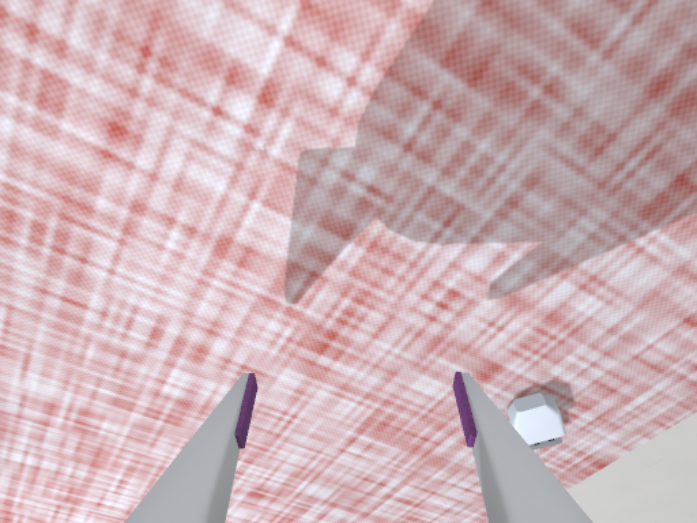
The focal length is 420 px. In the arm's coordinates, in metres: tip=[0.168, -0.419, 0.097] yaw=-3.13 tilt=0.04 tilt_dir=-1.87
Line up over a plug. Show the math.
Plug: pixel (537, 420)
Going straight down, the gripper lands at: (353, 330)
Error right in the image ≈ 0.072 m
Error up in the image ≈ -0.041 m
Image right, in the arm's axes = (cos(yaw), sin(yaw)) = (cos(-3.13), sin(-3.13)) = (-1.000, -0.012)
Image up, in the arm's axes = (-sin(yaw), cos(yaw)) = (0.012, -1.000)
Move = error right * image right + error up * image up = 0.072 * (-1.000, -0.012) + (-0.041) * (0.012, -1.000) = (-0.072, 0.040) m
Goal = tip + move = (0.168, -0.419) + (-0.072, 0.040) = (0.096, -0.379) m
Distance to move = sqrt((-0.072)^2 + 0.040^2) = 0.082 m
Already lined up (within 0.02 m)? 0.082 >= 0.02, so no
